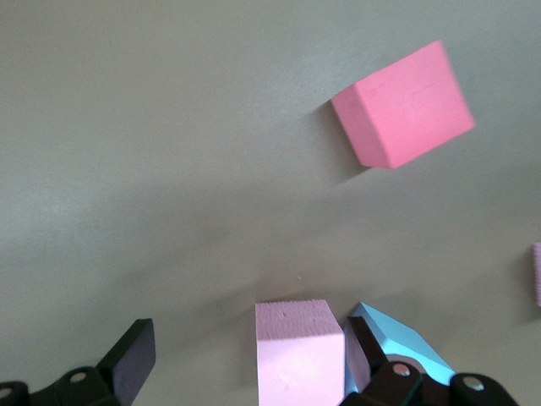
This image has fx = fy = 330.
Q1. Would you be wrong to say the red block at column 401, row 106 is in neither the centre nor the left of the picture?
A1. no

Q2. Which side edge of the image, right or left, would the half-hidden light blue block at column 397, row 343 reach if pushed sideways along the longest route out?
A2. left

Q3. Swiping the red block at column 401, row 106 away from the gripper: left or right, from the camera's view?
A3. right

